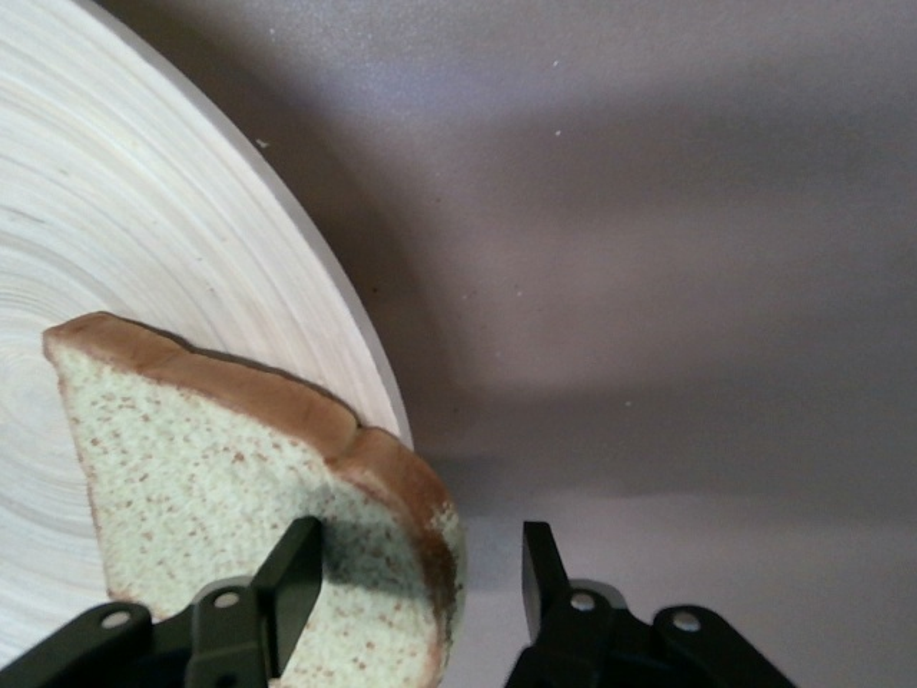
In the tool frame, the up-or-down offset from the tool line to the bread is 3.2 cm up.
Aiming the end effector at the plate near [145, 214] requires, in the camera image, a move up.
Relative to the jaws, the side-to-side position of the plate is 7.4 cm left.
Compared with the fingertips, the bread sits off to the side by 6.1 cm left.
